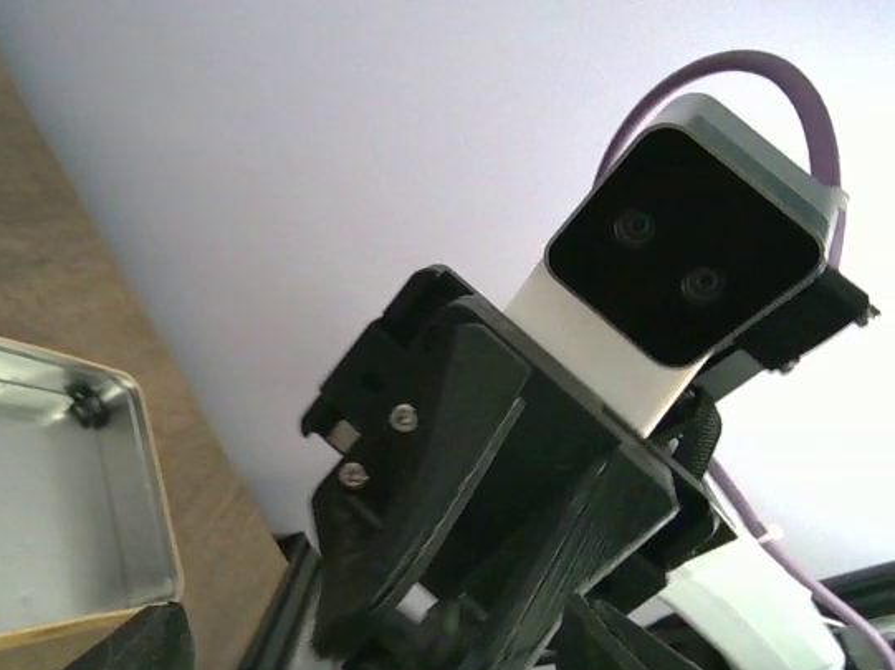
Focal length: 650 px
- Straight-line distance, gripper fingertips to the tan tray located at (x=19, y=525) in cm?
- 42.0 centimeters
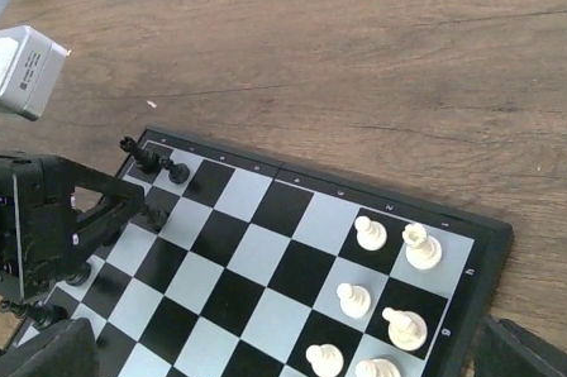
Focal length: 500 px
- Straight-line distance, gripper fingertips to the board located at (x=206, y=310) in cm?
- 20.7 centimeters
